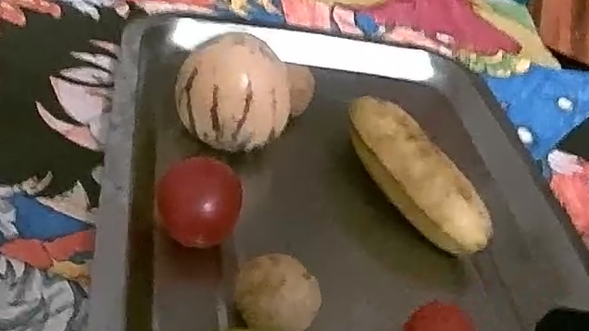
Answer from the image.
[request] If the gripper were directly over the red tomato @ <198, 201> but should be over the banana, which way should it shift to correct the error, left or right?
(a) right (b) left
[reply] a
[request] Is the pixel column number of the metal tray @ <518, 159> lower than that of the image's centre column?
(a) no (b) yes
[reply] a
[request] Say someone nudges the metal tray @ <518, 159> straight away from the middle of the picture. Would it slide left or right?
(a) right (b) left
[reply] a
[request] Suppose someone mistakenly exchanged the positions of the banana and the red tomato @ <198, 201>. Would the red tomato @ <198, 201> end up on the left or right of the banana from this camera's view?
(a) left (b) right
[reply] b
